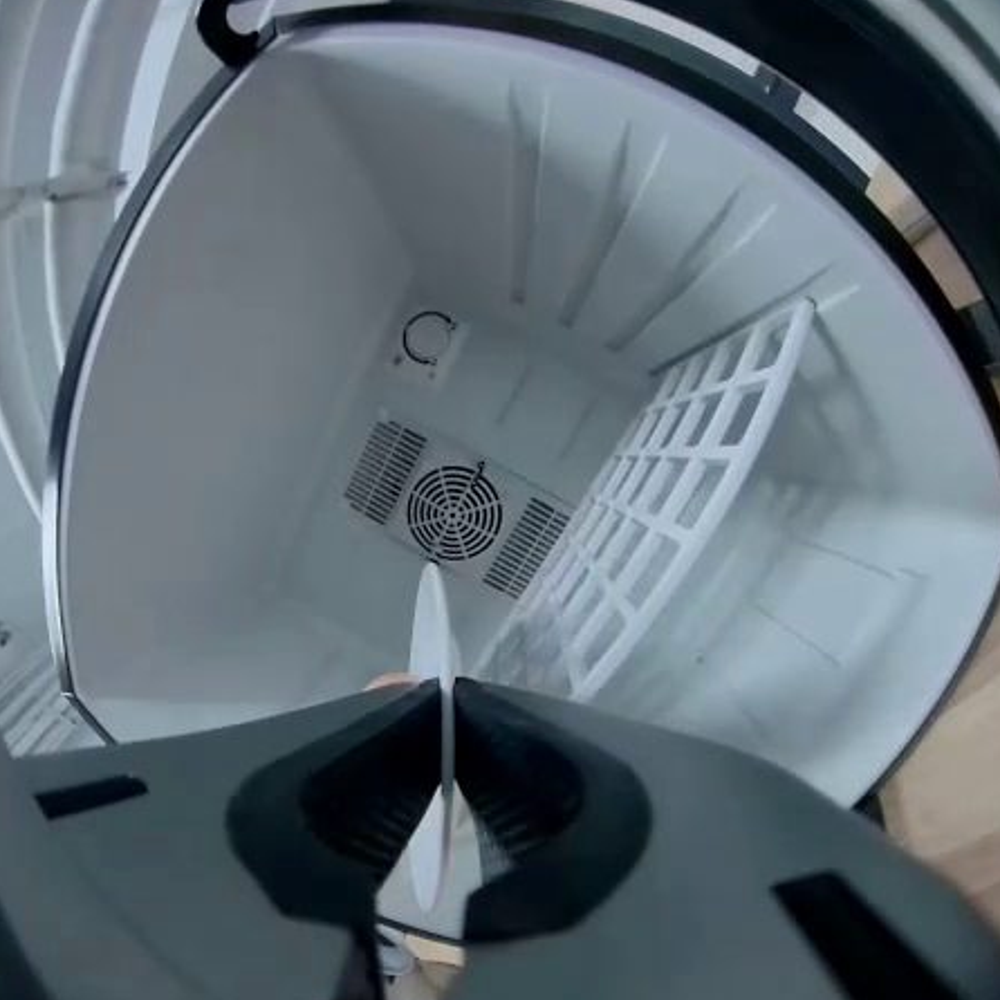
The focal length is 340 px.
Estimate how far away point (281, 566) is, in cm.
31.3
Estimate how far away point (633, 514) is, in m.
0.16
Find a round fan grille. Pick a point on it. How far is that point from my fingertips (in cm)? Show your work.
Where the fingertips would meet: at (432, 674), depth ≈ 10.7 cm
Round fan grille: at (456, 512), depth ≈ 27.8 cm
Forward = object depth - fingertip depth = 27.8 - 10.7 = 17.1 cm
Right of the fingertips ≈ 0.9 cm
Down from the fingertips ≈ -5.6 cm
Total distance = √(forward² + right² + down²) = √(17.1² + 0.9² + (-5.6)²) = 18.0 cm
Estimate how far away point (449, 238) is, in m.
0.18
